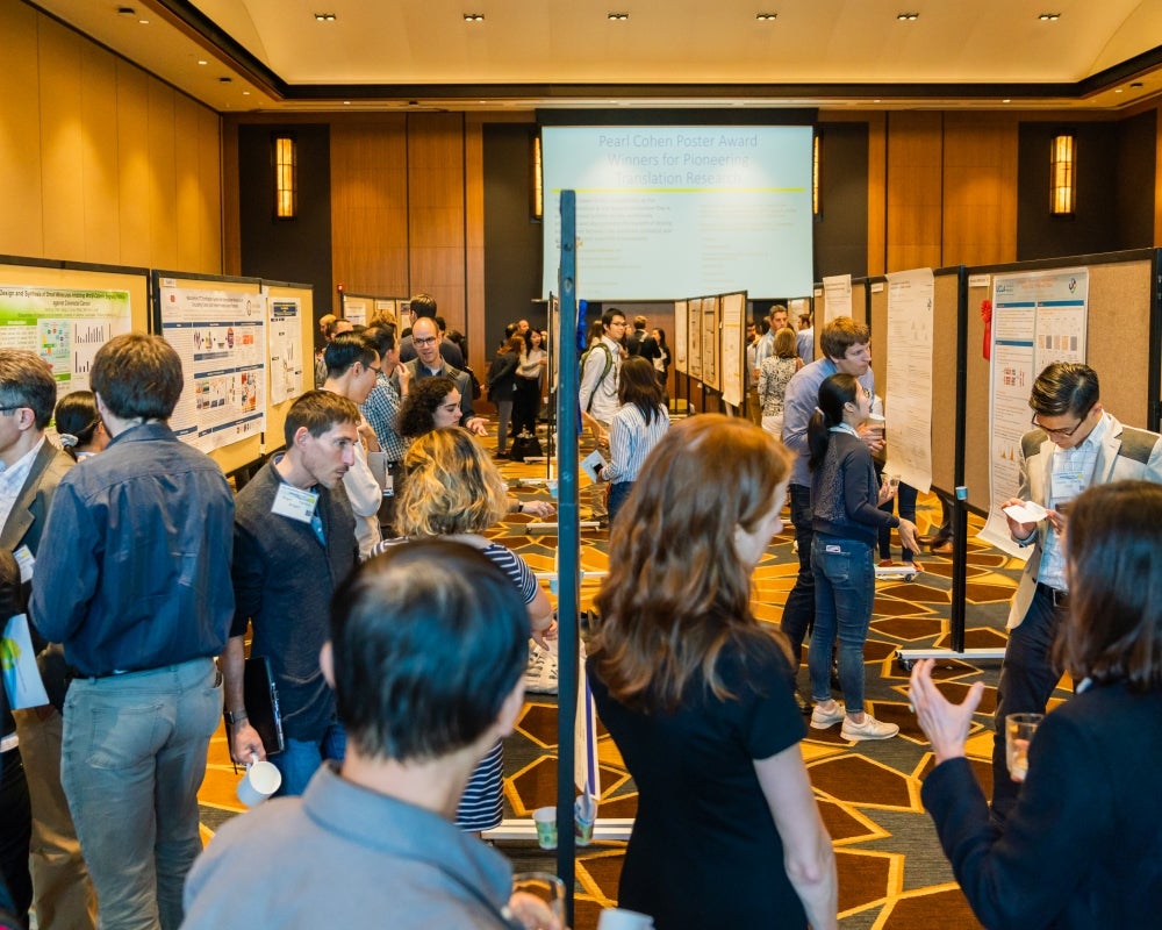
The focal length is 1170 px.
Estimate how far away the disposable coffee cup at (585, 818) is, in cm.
245.5
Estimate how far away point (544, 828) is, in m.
1.80
